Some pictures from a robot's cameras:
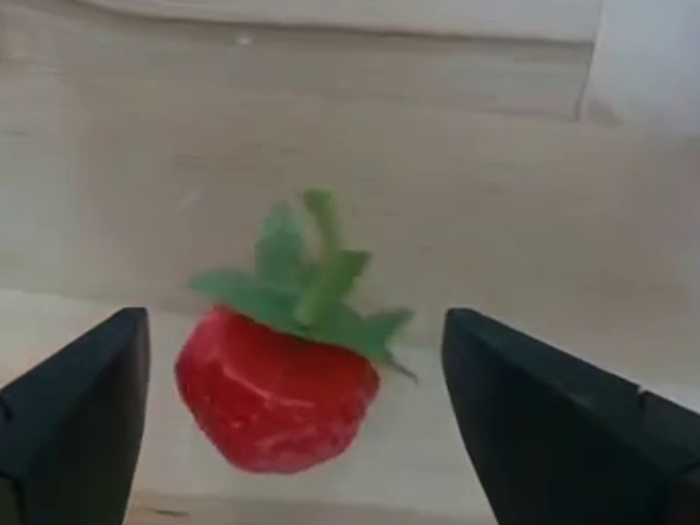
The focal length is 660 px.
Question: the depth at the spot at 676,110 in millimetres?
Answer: 121 millimeters

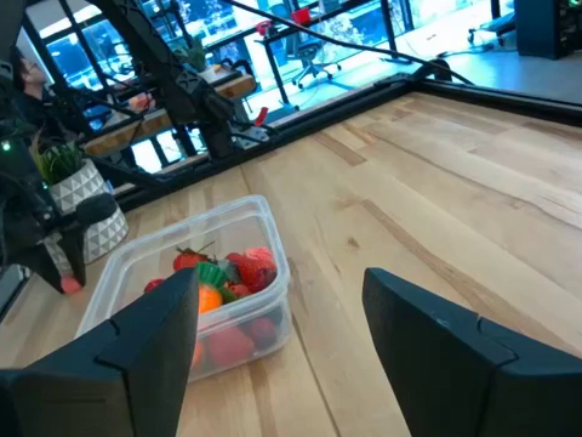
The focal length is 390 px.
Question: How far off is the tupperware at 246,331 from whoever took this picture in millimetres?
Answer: 295 millimeters

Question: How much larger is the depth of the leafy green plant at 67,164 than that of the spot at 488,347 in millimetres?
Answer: 474 millimeters

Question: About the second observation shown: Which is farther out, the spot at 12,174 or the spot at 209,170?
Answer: The spot at 209,170

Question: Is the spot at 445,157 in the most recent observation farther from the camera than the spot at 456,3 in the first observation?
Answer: Yes

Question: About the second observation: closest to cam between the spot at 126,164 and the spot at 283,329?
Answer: The spot at 283,329

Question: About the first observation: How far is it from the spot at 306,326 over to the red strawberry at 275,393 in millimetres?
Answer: 16 millimeters

